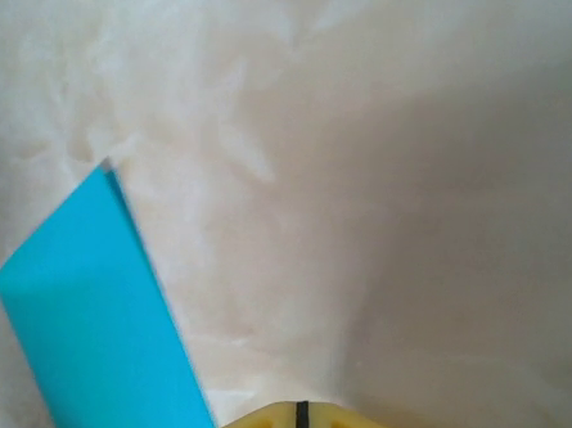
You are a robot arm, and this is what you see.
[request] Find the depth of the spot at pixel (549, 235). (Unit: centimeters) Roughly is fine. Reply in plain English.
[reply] The distance between the camera and the spot at pixel (549, 235) comes out to 7 cm.
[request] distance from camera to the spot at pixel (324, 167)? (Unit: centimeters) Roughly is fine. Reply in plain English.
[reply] The camera is separated from the spot at pixel (324, 167) by 9 cm.
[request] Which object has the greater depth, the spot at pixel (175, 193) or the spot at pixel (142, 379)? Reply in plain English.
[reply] Out of the spot at pixel (175, 193) and the spot at pixel (142, 379), the one further from the camera is the spot at pixel (142, 379).
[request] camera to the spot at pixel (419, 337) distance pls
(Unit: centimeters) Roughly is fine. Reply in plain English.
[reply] Seen from the camera, the spot at pixel (419, 337) lies at a depth of 8 cm.
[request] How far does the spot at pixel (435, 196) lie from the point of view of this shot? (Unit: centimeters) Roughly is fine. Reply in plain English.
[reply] The spot at pixel (435, 196) has a depth from the camera of 8 cm.
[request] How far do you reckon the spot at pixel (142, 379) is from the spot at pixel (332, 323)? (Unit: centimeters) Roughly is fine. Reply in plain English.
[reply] A string stretched from the spot at pixel (142, 379) to the spot at pixel (332, 323) would measure 8 cm.
